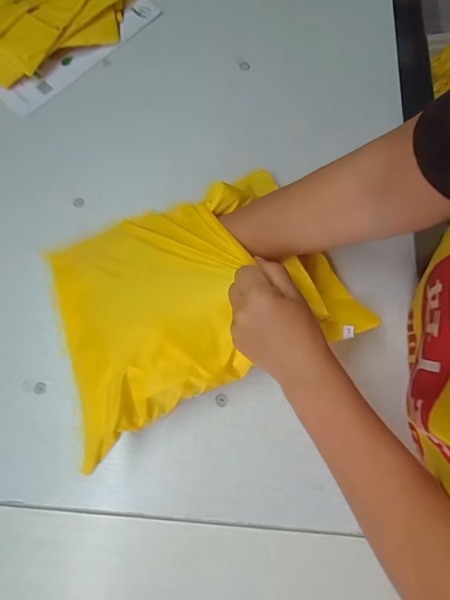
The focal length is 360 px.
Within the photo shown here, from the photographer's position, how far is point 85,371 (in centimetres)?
37.1

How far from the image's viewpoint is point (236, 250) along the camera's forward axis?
0.350m

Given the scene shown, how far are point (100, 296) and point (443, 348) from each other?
1.053 ft

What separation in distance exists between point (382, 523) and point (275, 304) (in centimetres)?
16.2

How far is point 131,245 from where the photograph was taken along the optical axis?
1.337 feet

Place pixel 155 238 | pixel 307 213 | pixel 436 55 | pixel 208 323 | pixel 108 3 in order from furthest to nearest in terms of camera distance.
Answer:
pixel 436 55
pixel 108 3
pixel 155 238
pixel 208 323
pixel 307 213

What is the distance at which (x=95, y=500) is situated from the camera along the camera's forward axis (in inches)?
17.38

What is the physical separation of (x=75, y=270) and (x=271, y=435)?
29.1 cm

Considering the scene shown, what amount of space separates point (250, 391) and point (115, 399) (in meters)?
0.158

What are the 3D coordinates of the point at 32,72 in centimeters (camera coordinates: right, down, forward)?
(-30.0, -35.5, 51.6)

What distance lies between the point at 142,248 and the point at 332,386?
24.3 centimetres

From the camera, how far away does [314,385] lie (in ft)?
0.967

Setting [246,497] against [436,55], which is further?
[436,55]

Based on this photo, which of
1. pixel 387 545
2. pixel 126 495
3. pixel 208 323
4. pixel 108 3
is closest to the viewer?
pixel 387 545

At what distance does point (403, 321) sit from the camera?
0.443 metres

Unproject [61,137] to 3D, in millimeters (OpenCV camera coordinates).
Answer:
(-274, -274, 573)

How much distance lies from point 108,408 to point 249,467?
176mm

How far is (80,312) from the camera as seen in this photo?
39.6 cm

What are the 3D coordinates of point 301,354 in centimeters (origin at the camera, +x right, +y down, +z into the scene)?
(6.2, 4.1, 29.7)

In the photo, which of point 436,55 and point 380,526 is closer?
point 380,526

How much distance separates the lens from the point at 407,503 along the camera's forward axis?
0.258m

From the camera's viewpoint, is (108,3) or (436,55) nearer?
(108,3)

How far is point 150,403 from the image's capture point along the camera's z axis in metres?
0.372
